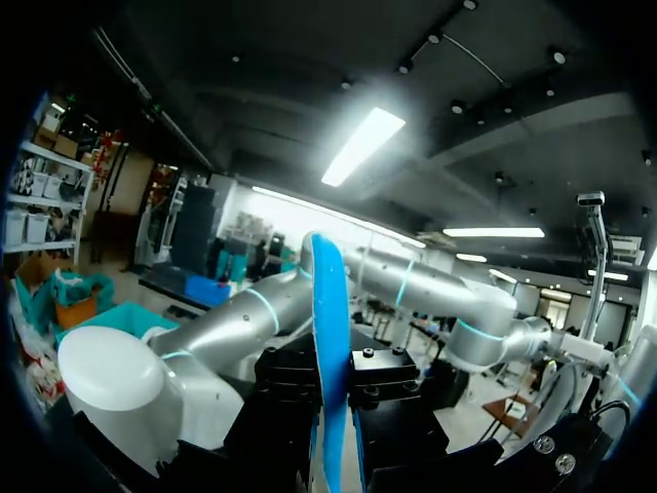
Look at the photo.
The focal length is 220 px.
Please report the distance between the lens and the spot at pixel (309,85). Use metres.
Roughly 1.957 m
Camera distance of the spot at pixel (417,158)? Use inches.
Roughly 98.8 in
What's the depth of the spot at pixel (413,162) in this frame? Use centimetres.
Roughly 262.0 cm
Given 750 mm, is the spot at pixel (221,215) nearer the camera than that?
Nope
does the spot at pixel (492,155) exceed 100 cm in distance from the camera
Yep
